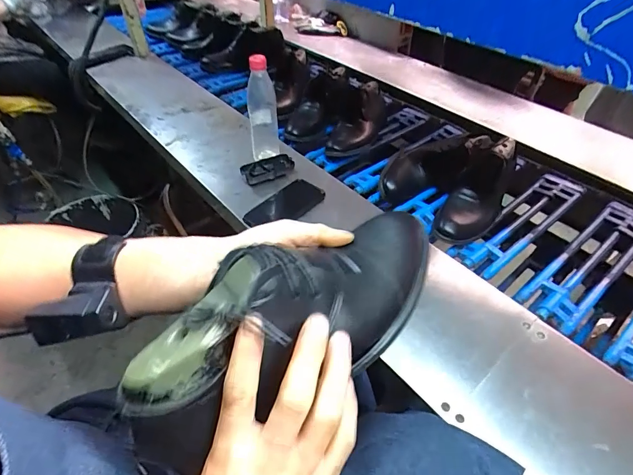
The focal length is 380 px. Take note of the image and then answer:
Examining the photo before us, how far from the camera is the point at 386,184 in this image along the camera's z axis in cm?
83.8

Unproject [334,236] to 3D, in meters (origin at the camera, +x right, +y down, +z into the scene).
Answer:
(0.016, -0.001, 0.341)

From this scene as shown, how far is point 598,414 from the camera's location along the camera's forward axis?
46.8 cm

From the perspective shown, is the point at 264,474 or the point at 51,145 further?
the point at 51,145

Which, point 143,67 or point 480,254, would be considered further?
point 143,67

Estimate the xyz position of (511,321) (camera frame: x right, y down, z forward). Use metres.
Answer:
(0.295, 0.127, 0.576)

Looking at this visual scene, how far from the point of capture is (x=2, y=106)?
1579 mm

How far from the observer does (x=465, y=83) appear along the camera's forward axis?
1225 millimetres

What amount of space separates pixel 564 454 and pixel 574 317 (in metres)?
0.26

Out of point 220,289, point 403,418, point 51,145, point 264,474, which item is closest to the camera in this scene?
point 264,474

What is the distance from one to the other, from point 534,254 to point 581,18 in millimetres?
782

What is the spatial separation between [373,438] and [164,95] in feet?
3.51

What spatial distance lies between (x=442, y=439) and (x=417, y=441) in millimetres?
27

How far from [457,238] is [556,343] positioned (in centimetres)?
24.2

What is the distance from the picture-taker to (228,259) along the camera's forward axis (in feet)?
0.91

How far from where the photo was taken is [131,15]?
123.0cm

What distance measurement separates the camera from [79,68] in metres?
1.24

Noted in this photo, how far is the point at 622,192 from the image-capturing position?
868mm

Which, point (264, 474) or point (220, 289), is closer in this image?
point (264, 474)

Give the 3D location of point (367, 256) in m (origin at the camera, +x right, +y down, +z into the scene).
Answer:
(0.045, 0.017, 0.332)

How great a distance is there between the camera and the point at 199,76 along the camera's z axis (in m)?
1.28

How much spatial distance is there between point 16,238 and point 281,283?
0.824 ft

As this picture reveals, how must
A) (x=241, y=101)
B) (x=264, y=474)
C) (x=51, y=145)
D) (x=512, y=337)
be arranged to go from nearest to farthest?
(x=264, y=474) < (x=512, y=337) < (x=241, y=101) < (x=51, y=145)
